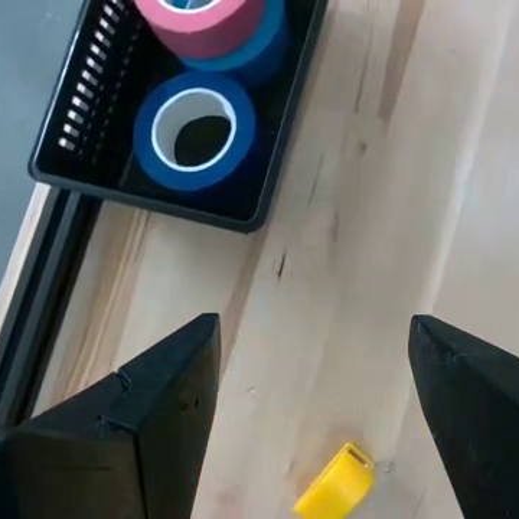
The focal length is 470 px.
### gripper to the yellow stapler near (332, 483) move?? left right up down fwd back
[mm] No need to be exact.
Right 14 millimeters, down 101 millimeters, forward 59 millimeters.

